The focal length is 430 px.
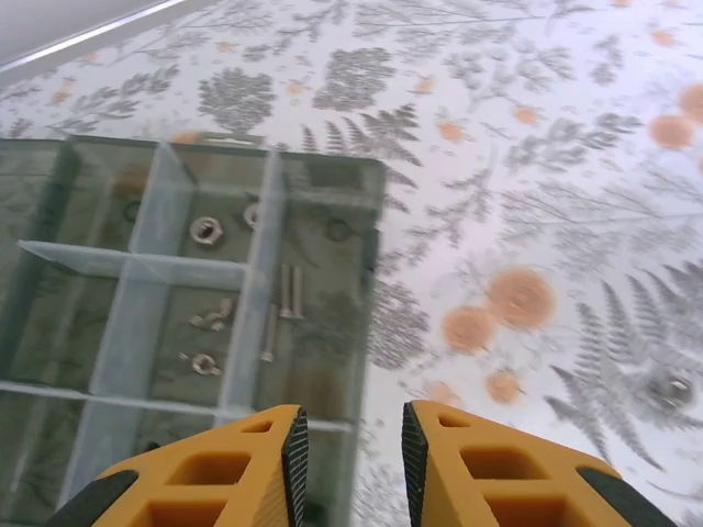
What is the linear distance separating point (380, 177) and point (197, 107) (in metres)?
0.168

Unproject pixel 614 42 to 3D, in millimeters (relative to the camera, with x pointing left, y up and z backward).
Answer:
(-213, 176, -340)

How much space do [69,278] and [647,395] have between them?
368 mm

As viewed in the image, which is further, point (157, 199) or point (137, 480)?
point (157, 199)

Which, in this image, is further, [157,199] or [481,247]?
[481,247]

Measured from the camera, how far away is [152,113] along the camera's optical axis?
0.326 meters

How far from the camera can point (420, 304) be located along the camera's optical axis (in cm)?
27.5

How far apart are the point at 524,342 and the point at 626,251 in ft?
0.314

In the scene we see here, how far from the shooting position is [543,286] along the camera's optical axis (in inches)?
10.93

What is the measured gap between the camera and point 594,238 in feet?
0.942

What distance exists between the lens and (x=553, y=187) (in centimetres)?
30.0

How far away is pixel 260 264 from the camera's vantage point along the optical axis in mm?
242

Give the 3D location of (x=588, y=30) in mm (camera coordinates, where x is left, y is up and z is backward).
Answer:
(-194, 188, -344)

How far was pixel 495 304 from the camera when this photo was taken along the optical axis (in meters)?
0.274

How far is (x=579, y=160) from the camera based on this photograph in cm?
30.6

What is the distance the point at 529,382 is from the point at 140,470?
0.244 meters

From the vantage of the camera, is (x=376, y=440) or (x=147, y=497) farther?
(x=376, y=440)

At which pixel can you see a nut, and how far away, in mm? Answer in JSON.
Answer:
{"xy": [672, 388], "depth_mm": 256}
